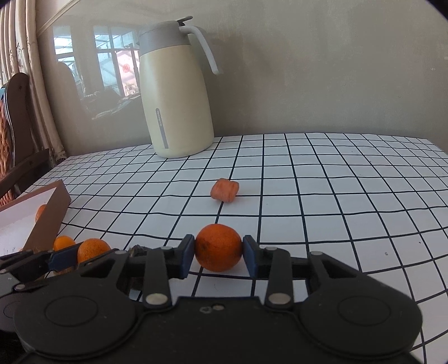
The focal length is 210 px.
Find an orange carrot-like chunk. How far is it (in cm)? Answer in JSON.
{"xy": [224, 190], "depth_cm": 24.0}
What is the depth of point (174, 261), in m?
0.094
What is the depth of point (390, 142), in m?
0.334
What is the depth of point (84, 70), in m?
0.460
